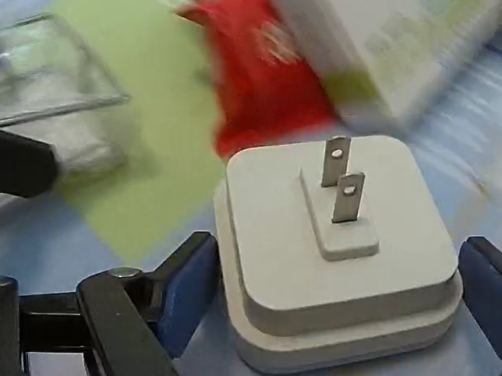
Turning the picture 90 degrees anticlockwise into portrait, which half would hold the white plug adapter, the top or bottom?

top

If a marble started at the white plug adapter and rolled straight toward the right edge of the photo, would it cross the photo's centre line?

no

